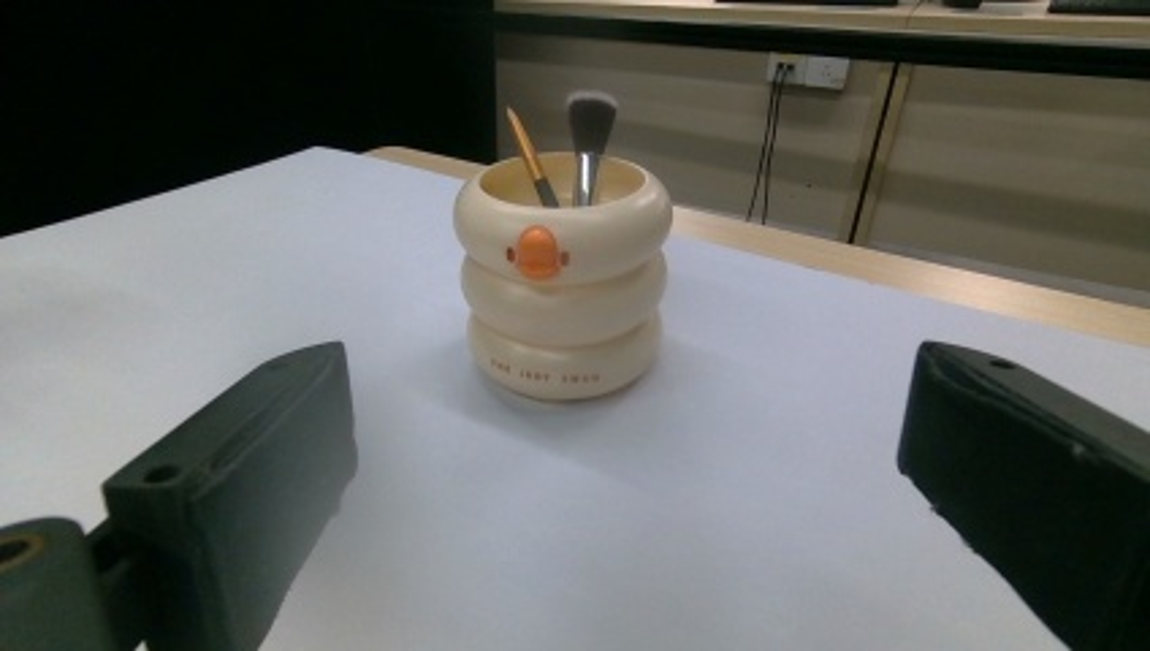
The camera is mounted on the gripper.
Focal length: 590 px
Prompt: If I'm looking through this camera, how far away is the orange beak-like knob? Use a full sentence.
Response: The camera is separated from the orange beak-like knob by 238 millimetres.

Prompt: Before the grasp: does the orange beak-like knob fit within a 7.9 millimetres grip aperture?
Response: No.

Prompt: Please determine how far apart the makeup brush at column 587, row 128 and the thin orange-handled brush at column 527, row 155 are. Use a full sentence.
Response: Going straight from the makeup brush at column 587, row 128 to the thin orange-handled brush at column 527, row 155 covers 33 millimetres.

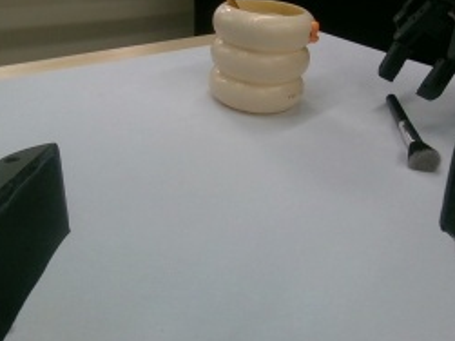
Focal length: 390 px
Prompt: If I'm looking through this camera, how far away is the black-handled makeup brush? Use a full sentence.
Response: The camera is separated from the black-handled makeup brush by 390 millimetres.

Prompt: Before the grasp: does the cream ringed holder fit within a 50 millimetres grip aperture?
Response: No.

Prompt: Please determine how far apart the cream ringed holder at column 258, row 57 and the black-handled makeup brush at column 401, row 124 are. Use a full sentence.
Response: Going straight from the cream ringed holder to the black-handled makeup brush covers 159 millimetres.

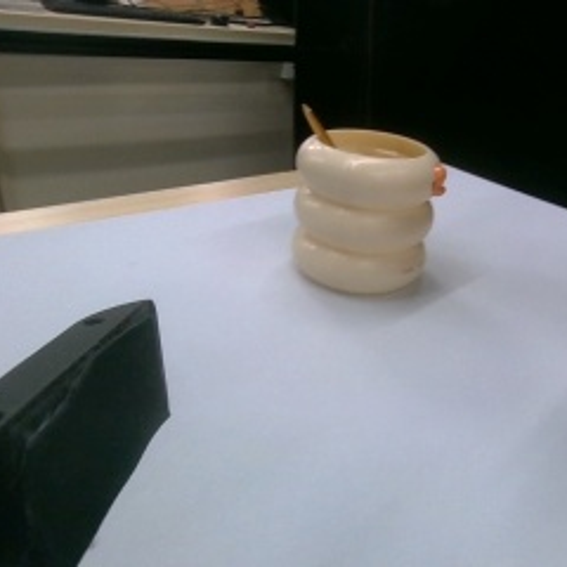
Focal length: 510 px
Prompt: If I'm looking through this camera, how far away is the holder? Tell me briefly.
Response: The camera is separated from the holder by 336 millimetres.

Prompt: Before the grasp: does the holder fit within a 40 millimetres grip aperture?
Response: No.

